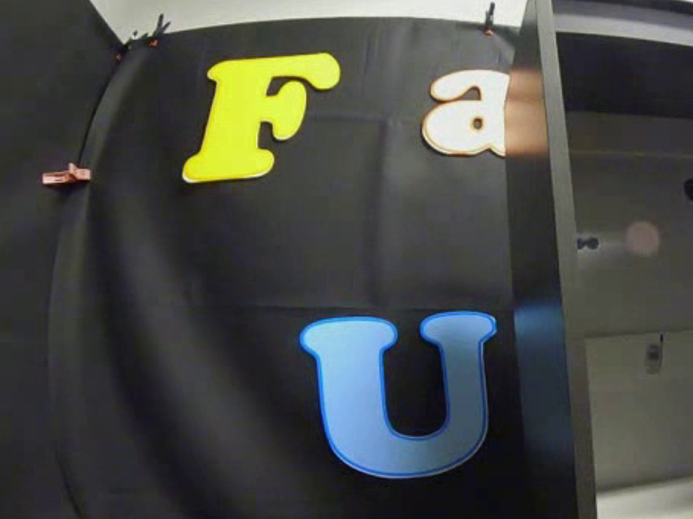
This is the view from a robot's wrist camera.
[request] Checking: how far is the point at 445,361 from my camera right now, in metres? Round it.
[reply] 0.77 metres
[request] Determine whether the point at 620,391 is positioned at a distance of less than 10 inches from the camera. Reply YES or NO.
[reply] NO
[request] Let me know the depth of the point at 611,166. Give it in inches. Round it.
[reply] 24 inches
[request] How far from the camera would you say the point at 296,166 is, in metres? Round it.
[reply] 0.90 metres
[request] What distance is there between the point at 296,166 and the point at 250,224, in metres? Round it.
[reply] 0.14 metres
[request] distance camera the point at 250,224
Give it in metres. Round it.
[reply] 0.88 metres
